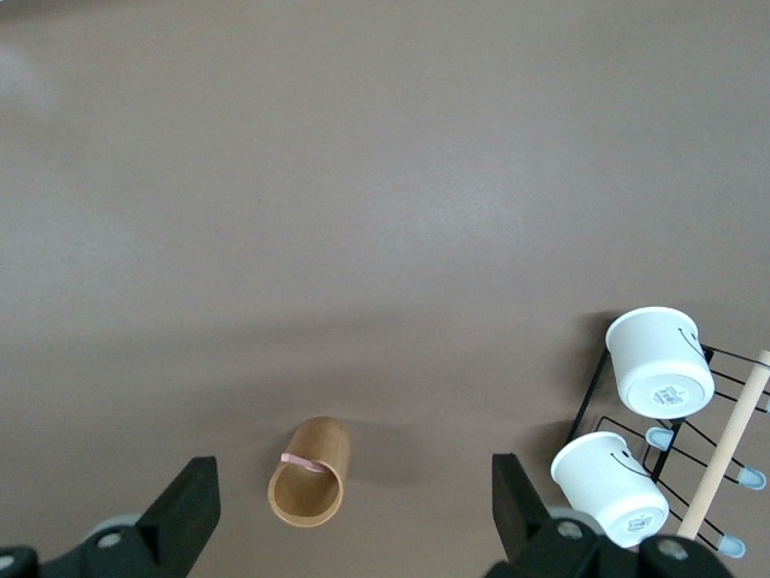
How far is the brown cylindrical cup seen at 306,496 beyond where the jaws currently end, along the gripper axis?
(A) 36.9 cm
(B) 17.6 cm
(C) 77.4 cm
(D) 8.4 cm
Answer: (A) 36.9 cm
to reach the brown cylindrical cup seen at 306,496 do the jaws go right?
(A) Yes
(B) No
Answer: (B) No
